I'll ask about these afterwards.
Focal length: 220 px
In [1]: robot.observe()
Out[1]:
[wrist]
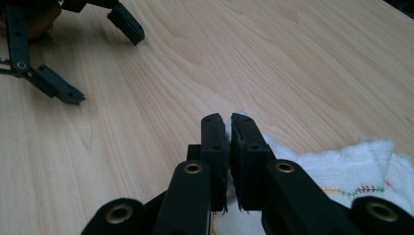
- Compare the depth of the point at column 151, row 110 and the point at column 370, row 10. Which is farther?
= point at column 370, row 10
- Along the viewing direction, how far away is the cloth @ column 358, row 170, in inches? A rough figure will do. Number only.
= 7
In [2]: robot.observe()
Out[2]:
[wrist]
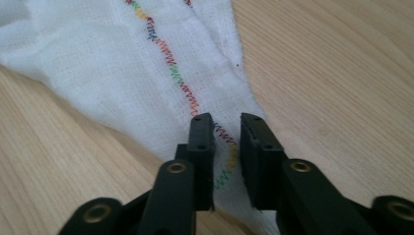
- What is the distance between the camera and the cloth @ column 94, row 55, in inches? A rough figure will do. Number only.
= 5
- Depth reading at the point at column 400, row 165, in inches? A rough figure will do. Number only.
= 5
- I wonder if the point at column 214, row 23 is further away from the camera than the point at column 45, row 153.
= Yep
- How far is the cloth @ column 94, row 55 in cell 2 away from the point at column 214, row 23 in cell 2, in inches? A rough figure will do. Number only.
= 3
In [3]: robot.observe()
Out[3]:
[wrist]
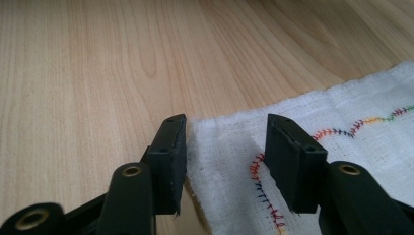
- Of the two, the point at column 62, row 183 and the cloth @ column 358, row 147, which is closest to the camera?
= point at column 62, row 183
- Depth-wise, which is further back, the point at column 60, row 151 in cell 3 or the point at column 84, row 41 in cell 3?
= point at column 84, row 41 in cell 3
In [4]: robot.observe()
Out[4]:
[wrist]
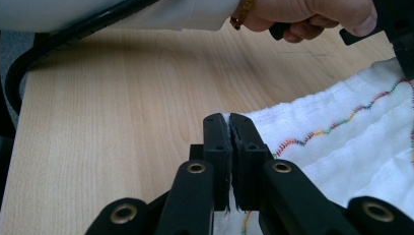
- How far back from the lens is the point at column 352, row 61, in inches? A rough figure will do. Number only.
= 13
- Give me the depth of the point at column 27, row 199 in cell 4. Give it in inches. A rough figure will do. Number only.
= 6
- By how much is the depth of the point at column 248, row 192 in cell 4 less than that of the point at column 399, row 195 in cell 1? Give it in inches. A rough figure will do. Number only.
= 4
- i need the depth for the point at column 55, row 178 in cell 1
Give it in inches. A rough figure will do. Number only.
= 7
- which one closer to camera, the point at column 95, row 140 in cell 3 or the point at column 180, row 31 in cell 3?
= point at column 95, row 140 in cell 3
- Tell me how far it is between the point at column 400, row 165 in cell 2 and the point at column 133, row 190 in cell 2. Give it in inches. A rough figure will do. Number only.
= 6
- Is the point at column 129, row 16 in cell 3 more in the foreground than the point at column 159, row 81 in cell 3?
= Nope
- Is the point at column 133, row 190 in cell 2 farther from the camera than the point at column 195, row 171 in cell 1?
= Yep
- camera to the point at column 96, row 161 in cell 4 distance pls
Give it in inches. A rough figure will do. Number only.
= 7
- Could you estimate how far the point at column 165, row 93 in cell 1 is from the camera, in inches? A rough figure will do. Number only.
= 9
